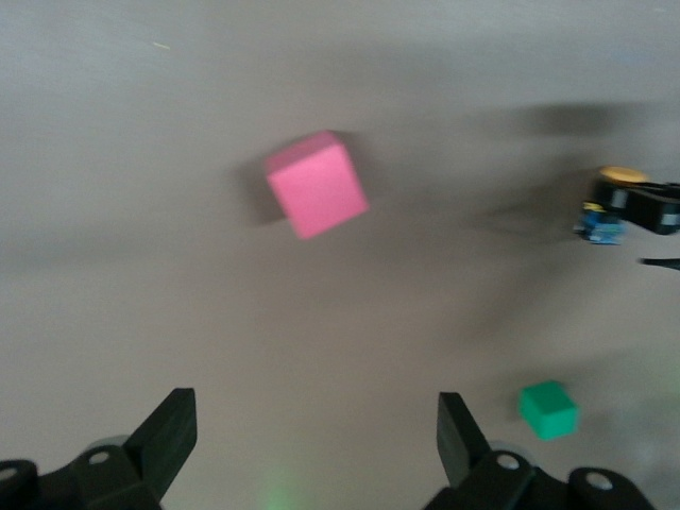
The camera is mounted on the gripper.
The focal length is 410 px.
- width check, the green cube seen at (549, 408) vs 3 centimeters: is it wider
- Yes
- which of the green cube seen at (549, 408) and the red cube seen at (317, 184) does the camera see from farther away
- The green cube
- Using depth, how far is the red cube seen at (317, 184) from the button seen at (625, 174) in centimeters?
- Approx. 32.6 centimeters
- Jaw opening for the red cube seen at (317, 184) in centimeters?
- Approx. 6.4 centimeters
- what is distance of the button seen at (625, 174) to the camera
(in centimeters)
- Approx. 41.8 centimeters
